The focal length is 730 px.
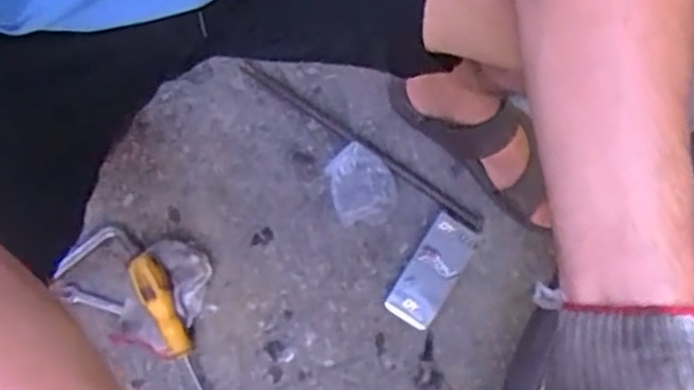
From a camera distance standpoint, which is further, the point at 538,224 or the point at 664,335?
the point at 538,224

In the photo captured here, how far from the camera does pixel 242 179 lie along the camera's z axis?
87.0 centimetres

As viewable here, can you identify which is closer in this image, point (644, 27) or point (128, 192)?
point (644, 27)

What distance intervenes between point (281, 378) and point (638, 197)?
1.853 ft

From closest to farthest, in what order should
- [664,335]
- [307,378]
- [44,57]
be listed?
1. [664,335]
2. [44,57]
3. [307,378]

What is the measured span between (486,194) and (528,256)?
0.09 meters

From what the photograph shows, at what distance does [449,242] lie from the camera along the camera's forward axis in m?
0.83

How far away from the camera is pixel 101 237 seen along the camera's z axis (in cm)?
82.7

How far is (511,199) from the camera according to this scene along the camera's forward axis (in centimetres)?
85.8

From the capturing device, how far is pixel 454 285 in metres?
0.83

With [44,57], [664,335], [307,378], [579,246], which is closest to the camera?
[664,335]

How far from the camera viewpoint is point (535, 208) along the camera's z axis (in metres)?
0.85

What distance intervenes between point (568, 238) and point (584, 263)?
14mm

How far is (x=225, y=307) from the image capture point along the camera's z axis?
2.720ft

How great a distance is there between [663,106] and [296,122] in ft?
1.96

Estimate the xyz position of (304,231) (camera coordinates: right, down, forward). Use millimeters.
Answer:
(-50, 43, 853)

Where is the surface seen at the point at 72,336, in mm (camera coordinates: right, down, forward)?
(-126, 65, 339)

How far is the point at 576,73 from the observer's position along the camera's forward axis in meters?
0.34

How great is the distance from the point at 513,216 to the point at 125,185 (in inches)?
17.95

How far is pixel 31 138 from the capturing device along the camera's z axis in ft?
1.83

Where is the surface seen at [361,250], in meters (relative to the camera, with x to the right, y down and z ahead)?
(0.017, 0.065, 0.851)

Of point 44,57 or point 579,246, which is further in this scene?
point 44,57

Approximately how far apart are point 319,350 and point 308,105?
292mm
